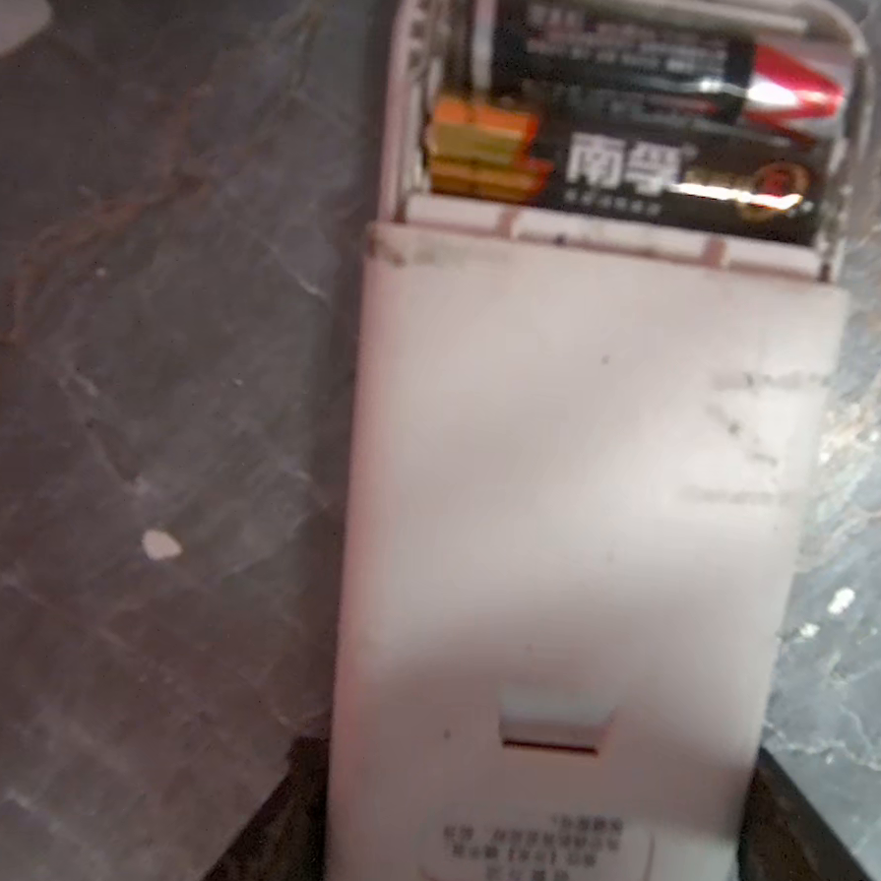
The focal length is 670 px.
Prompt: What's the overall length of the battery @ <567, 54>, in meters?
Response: about 0.041 m

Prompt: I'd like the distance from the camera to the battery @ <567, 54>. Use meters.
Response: about 0.070 m

